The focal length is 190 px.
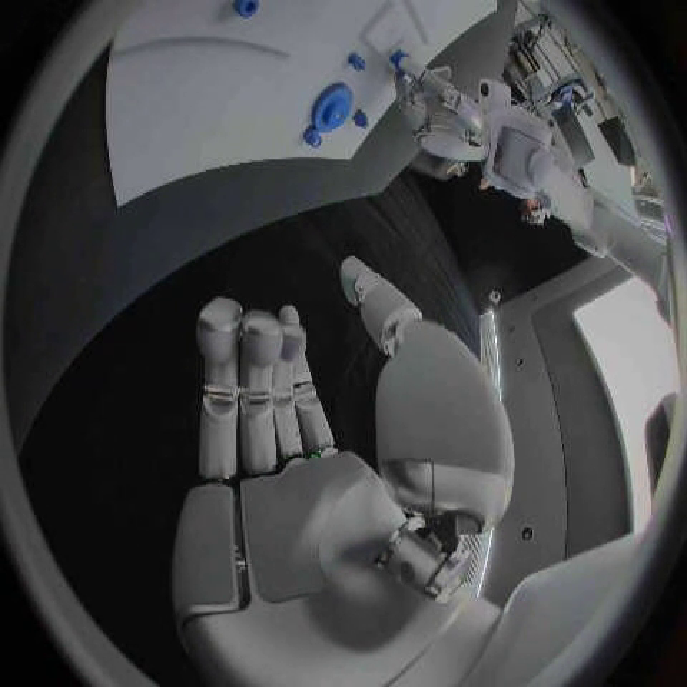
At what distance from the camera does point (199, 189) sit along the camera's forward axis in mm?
155

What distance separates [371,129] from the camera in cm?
28.0

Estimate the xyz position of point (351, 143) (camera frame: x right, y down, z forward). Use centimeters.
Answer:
(2.5, -29.8, 28.7)

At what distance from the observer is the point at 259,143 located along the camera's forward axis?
0.542 ft

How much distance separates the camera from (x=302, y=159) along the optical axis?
0.816 ft

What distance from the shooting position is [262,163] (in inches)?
7.84

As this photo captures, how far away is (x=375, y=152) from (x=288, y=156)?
0.947 feet

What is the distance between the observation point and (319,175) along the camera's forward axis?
325mm

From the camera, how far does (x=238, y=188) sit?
0.203 meters

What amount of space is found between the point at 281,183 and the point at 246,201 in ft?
0.209

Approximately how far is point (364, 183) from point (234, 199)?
18.14 inches

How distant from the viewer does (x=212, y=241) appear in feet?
0.815

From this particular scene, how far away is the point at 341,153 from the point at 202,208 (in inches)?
10.19

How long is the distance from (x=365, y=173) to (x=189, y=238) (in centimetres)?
47.2

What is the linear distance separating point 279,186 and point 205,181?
0.144 metres

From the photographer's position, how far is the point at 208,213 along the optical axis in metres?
0.196

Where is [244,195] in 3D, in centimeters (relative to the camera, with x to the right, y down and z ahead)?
(-13.3, -16.8, 22.5)

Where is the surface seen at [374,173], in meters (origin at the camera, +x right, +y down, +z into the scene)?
(0.113, -0.422, 0.508)
